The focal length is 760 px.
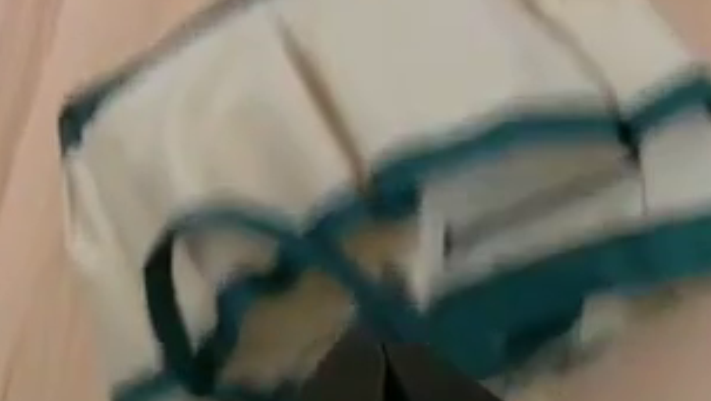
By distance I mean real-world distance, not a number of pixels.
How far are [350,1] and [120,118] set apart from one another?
78 mm

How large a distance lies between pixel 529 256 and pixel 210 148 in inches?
3.72

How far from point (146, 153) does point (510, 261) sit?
0.11 m

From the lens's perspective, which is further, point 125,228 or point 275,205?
point 125,228

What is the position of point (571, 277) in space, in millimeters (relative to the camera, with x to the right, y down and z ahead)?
(60, 22, 214)

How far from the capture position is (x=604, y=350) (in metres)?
0.28

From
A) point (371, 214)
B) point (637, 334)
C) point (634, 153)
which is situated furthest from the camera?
point (637, 334)

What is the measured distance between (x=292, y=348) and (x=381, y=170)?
0.06 meters

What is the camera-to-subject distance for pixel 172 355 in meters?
0.21

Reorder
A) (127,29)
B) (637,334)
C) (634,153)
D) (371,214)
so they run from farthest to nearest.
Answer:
(127,29), (637,334), (634,153), (371,214)

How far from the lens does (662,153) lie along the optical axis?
22.4 cm

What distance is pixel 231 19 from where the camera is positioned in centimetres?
23.4

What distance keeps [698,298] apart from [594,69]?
10.9 centimetres

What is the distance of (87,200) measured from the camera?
23.5 cm

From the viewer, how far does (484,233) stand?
0.21 meters

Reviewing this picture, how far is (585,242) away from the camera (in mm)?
216

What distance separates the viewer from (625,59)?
0.23 meters

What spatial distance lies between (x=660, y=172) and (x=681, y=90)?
0.02 m

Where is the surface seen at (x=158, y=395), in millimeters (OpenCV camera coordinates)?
(-57, 56, 215)

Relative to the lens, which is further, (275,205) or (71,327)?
(71,327)

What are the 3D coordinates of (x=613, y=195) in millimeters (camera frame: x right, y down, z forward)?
(73, -1, 220)

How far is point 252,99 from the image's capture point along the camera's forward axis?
0.22 m

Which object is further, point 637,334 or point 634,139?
point 637,334
